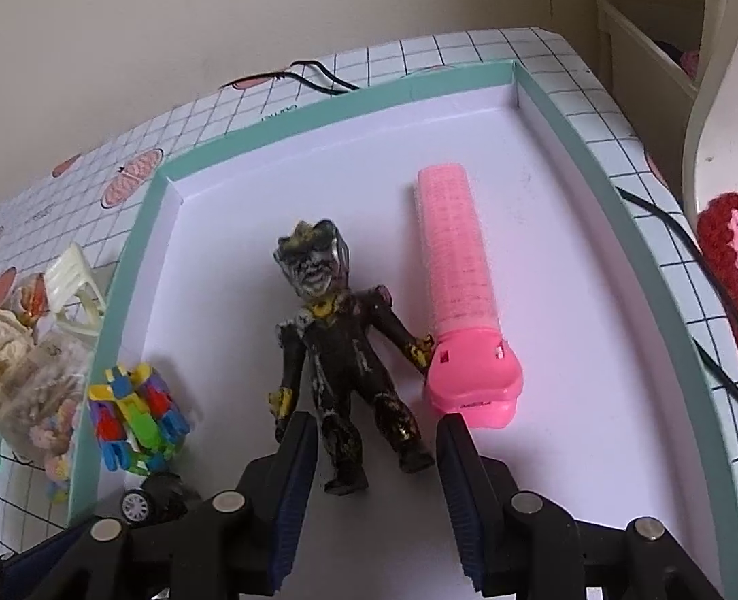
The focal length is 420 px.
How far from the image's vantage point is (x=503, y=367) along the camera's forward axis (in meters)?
0.114

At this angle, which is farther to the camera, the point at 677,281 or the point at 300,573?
the point at 677,281

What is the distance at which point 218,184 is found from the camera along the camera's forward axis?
0.248m

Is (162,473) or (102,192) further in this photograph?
(102,192)

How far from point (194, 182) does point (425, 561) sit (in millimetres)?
245

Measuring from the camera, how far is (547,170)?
0.607 feet

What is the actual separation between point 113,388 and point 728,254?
0.906 feet

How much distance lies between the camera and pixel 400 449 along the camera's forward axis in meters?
0.124

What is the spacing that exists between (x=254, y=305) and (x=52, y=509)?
0.165m

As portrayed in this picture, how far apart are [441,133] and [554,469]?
17.8 cm

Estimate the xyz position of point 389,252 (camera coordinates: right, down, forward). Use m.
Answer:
(0.009, -0.021, 0.181)

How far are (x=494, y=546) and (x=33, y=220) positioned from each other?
0.518 metres

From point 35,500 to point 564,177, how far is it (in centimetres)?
33.3

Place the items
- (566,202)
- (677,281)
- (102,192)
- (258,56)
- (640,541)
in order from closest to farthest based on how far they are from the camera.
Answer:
(640,541), (677,281), (566,202), (102,192), (258,56)

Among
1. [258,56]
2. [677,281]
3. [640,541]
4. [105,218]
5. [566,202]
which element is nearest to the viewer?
[640,541]

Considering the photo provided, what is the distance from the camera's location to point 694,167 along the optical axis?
0.492 ft

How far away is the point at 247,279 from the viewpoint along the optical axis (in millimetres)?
197

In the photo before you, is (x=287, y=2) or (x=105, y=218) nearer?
(x=105, y=218)

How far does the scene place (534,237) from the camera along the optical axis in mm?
167

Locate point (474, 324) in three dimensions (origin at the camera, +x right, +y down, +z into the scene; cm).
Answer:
(3.2, 0.7, 12.4)

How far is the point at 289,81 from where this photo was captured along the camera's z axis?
0.321 metres

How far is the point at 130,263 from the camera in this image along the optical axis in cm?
19.9

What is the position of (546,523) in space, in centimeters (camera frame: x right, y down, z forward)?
(3.1, 3.9, 6.0)
